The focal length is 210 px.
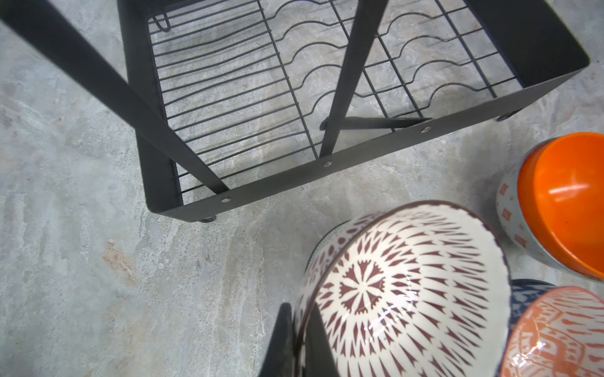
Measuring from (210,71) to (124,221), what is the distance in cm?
20.3

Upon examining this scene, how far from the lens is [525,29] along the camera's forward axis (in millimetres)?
219

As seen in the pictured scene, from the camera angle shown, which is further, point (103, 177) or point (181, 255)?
point (103, 177)

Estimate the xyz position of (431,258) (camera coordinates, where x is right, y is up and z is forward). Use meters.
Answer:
(0.081, -0.036, 0.127)

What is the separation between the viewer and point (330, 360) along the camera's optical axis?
6.3 centimetres

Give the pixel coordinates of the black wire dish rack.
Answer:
[326, 165]

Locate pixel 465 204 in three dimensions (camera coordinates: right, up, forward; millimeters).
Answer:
(189, -12, 236)

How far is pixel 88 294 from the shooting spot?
22.6 cm

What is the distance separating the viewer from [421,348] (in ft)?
0.429

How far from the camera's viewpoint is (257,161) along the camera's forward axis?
25.2 centimetres

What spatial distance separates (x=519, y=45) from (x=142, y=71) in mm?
413

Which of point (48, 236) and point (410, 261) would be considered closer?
point (410, 261)

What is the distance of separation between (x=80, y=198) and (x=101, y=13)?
0.266 meters

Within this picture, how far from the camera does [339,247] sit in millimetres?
85

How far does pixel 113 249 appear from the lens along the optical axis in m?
0.236

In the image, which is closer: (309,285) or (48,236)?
(309,285)

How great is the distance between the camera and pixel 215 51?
28.4 centimetres

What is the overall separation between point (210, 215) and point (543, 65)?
36.6cm
